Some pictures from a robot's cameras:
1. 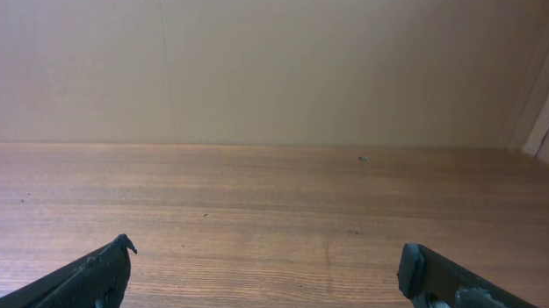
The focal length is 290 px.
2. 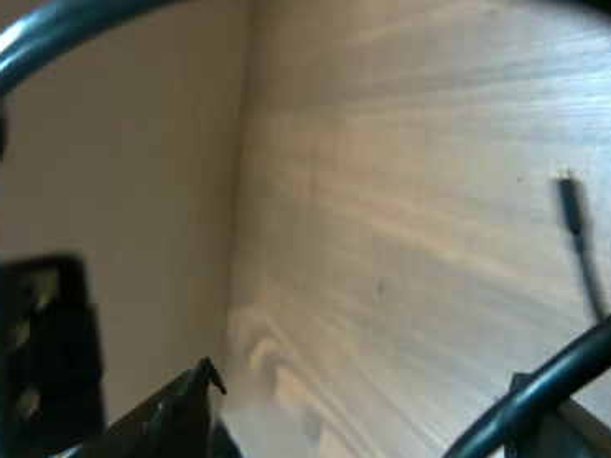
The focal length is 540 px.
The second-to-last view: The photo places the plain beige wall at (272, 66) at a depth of 56.9 centimetres.
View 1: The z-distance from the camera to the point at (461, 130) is 62.2 centimetres.
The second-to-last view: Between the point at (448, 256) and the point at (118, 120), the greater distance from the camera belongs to the point at (118, 120).
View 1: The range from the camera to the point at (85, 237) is 36.5 centimetres.
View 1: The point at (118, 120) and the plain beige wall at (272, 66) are 36.0 centimetres apart.
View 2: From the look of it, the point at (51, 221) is 76.4 centimetres from the camera.
